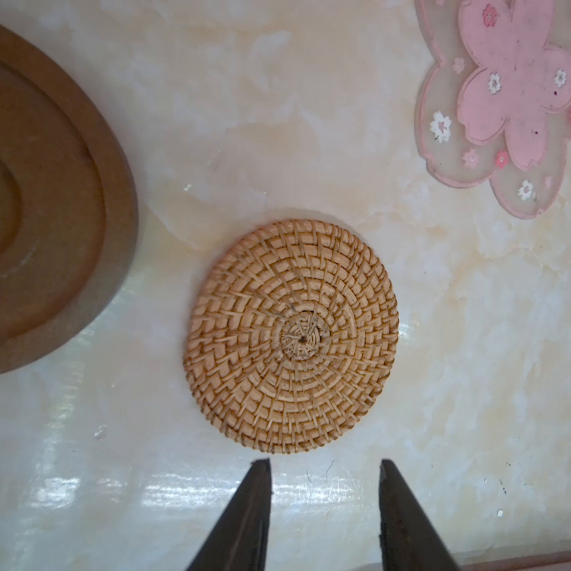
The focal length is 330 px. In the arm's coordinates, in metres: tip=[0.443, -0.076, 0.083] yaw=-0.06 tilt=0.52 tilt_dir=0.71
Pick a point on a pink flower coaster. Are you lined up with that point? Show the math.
Pink flower coaster: pixel (514, 76)
Spot straight below the gripper: (267, 388)
Error right in the picture ≈ 0.151 m
Error up in the picture ≈ 0.154 m
Picture right, in the arm's axes = (cos(yaw), sin(yaw)) = (cos(-0.06), sin(-0.06)) = (0.998, -0.060)
Picture up, in the arm's axes = (-sin(yaw), cos(yaw)) = (0.060, 0.998)
Move = error right × picture right + error up × picture up = 0.151 × (0.998, -0.060) + 0.154 × (0.060, 0.998) = (0.160, 0.145) m
New position = tip + move = (0.443, -0.076) + (0.160, 0.145) = (0.603, 0.069) m
Length of the move = √(0.160² + 0.145²) = 0.216 m
Lined up (within 0.02 m)? 0.216 ≥ 0.02, so no
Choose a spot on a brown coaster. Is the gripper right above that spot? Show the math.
Brown coaster: pixel (293, 337)
Spot straight below the gripper: (267, 388)
Error right in the picture ≈ 0.013 m
Error up in the picture ≈ 0.022 m
Picture right, in the arm's axes = (cos(yaw), sin(yaw)) = (cos(-0.06), sin(-0.06)) = (0.998, -0.060)
Picture up, in the arm's axes = (-sin(yaw), cos(yaw)) = (0.060, 0.998)
Move = error right × picture right + error up × picture up = 0.013 × (0.998, -0.060) + 0.022 × (0.060, 0.998) = (0.014, 0.021) m
New position = tip + move = (0.443, -0.076) + (0.014, 0.021) = (0.457, -0.055) m
Length of the move = √(0.014² + 0.021²) = 0.025 m
Lined up (within 0.02 m)? 0.025 ≥ 0.02, so no
